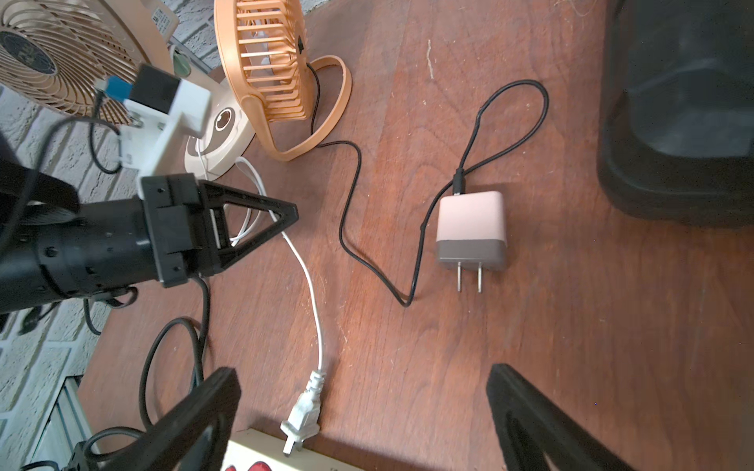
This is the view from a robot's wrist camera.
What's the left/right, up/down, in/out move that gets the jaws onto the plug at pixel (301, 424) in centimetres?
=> 5.0 cm left, then 12.4 cm down, then 5.6 cm forward
